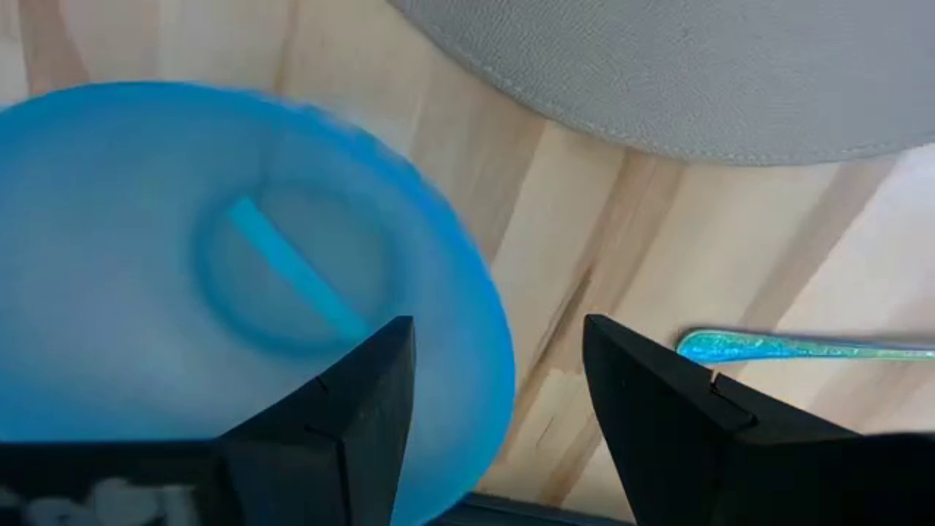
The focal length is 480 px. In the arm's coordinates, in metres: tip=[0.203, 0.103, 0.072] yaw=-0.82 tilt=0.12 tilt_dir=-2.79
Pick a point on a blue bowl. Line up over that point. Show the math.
Blue bowl: at (219, 278)
Where the gripper would land: (501, 210)
Offset right in the picture ≈ -0.112 m
Offset up in the picture ≈ -0.028 m
Picture right, in the arm's axes = (cos(yaw), sin(yaw)) = (cos(-0.82), sin(-0.82)) = (0.682, -0.731)
Picture up, in the arm's axes = (-sin(yaw), cos(yaw)) = (0.731, 0.682)
Move = offset right × picture right + offset up × picture up = -0.112 × (0.682, -0.731) + (-0.028) × (0.731, 0.682) = (-0.097, 0.063) m
Goal = tip + move = (0.203, 0.103) + (-0.097, 0.063) = (0.106, 0.166) m
Distance to move = √((-0.097)² + 0.063²) = 0.116 m
Lined up to begin with (within 0.02 m)? 0.116 ≥ 0.02, so no
